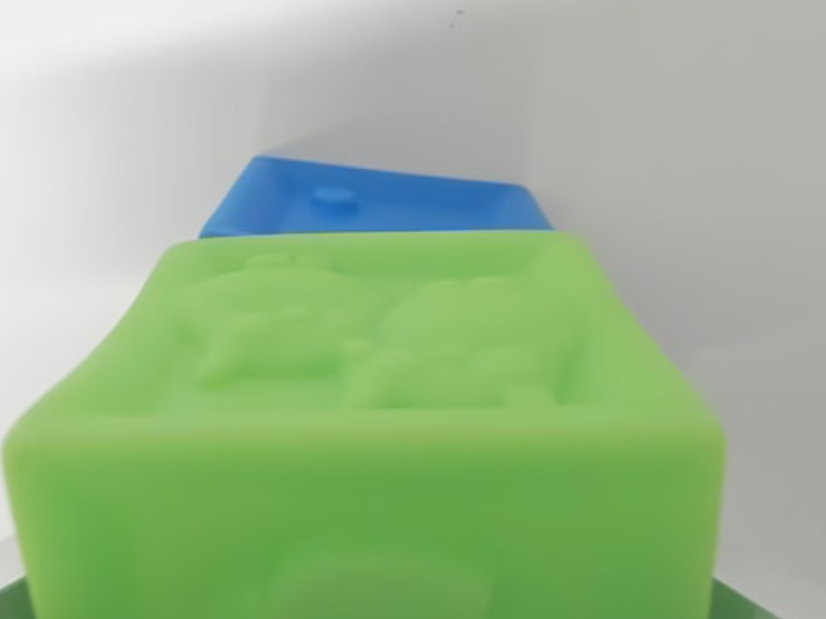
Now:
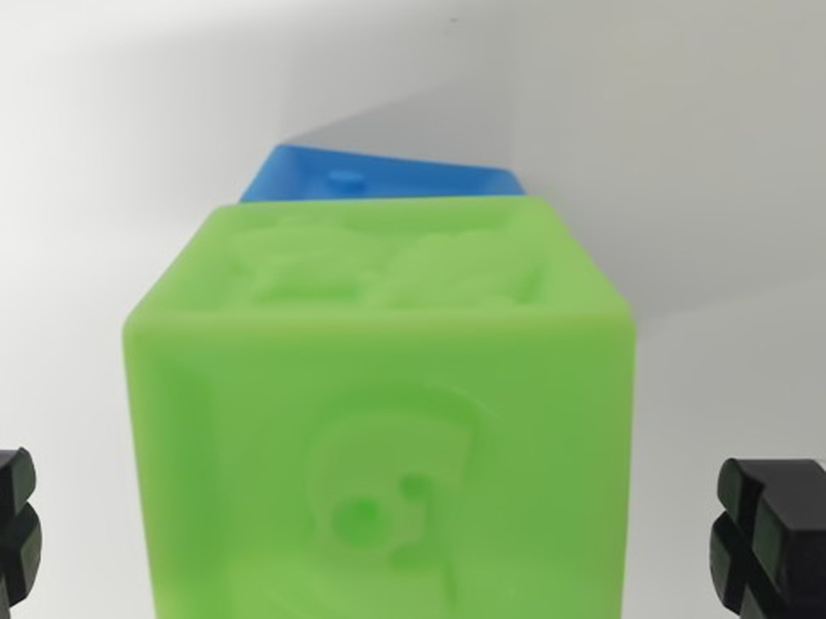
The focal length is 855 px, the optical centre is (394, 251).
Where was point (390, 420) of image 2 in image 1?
[381, 561]
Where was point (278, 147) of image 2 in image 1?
[255, 160]
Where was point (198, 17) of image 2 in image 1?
[160, 9]
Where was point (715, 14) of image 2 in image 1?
[764, 5]
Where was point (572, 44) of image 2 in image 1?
[598, 41]
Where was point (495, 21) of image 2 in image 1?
[507, 13]
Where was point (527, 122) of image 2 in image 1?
[544, 131]
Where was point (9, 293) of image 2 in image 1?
out of view
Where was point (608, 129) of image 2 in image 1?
[638, 139]
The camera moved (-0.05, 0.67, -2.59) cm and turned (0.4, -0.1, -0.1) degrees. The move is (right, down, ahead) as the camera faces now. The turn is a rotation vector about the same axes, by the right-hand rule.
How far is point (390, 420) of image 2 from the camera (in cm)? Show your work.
Match in image 1: (381, 561)
Lens distortion: small
Corrected for the turn = (381, 561) rotated by (-0.4, 0.1, 0.1) degrees = (382, 568)
Disparity in y = 568 - 420 = 148 px
Pixels from centre = 568 - 251 = 317 px
Depth = (focal length · move down - pixels from centre · move ahead) / disparity = (855 · 0.67 - 317 · (-2.59)) / 148 = (572.85 - (-821.03)) / 148 = 1393.88 / 148 = 9.4 cm
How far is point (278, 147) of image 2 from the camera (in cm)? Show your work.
Match in image 1: (255, 160)
Lens distortion: small
Corrected for the turn = (255, 160) rotated by (-0.4, 0.1, 0.1) degrees = (257, 166)
Disparity in x = 257 - 278 = -21 px
Pixels from centre = 257 - 394 = -137 px
Depth = (focal length · move right - pixels from centre · move ahead) / disparity = (855 · (-0.05) - (-137) · (-2.59)) / (-21) = (-42.75 - 354.83) / (-21) = -397.58 / (-21) = 18.9 cm
